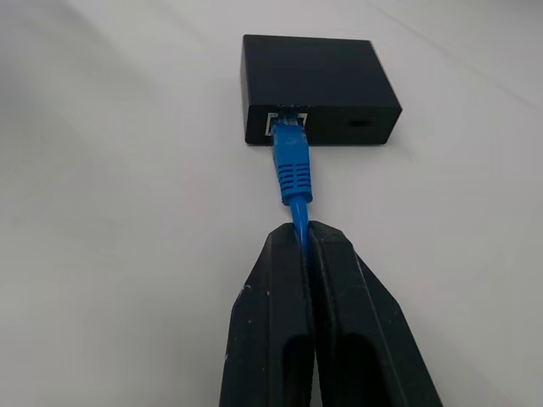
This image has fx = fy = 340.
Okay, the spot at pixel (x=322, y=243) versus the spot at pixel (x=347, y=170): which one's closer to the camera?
the spot at pixel (x=322, y=243)
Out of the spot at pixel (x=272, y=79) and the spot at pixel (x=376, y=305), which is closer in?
the spot at pixel (x=376, y=305)
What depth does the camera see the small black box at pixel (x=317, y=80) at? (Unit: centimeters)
13.1 centimetres
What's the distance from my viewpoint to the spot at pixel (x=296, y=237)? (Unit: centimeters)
8.1 centimetres
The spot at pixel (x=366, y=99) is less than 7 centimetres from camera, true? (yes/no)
no
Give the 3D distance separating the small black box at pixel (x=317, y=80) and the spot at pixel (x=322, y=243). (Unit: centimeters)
8.0 centimetres
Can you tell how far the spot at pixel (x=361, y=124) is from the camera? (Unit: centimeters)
13.1 centimetres
